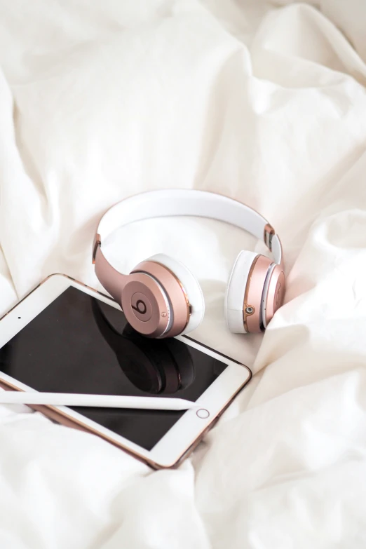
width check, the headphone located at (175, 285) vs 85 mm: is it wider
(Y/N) Y
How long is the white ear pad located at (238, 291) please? I make the white ear pad located at (238, 291) about 6.8 cm.
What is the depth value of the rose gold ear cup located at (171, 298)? Its depth is about 75.3 cm.
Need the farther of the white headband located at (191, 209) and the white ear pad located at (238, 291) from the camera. My answer is the white headband.
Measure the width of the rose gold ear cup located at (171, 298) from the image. I'd estimate 6.3 cm.
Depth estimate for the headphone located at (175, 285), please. Around 75.7 cm.
